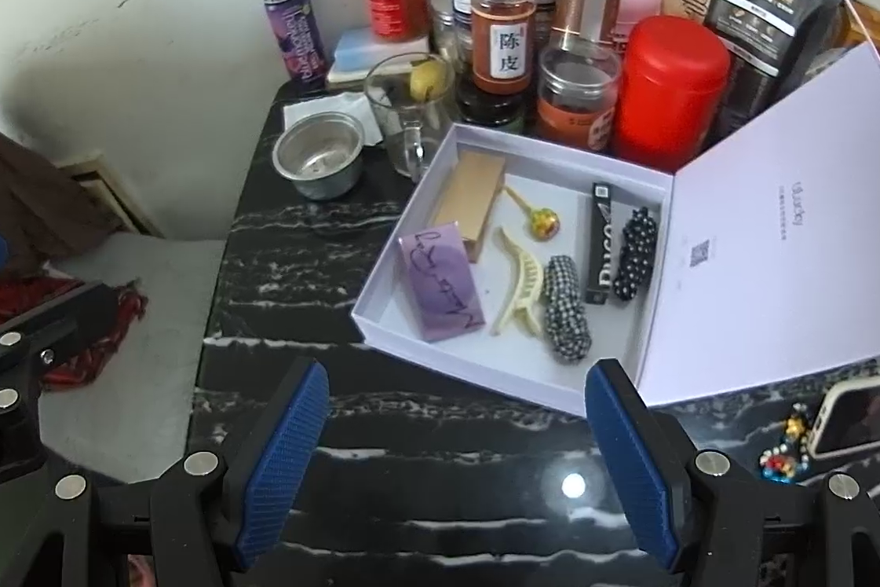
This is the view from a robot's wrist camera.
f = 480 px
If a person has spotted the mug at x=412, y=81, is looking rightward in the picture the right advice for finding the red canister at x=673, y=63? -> yes
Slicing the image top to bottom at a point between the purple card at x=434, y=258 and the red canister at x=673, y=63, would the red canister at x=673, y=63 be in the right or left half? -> right
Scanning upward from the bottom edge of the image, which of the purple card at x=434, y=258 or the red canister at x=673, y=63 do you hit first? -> the purple card
